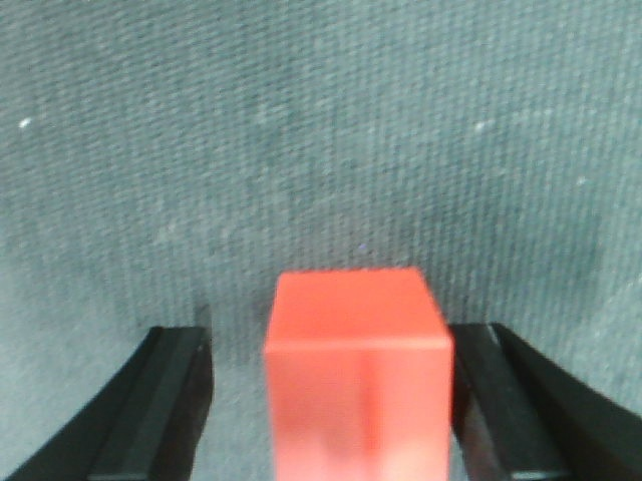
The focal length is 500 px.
you're the gripper. is the magnetic block near x=356, y=366 less than 1.8 in from your fingertips? Reply YES or NO.
YES

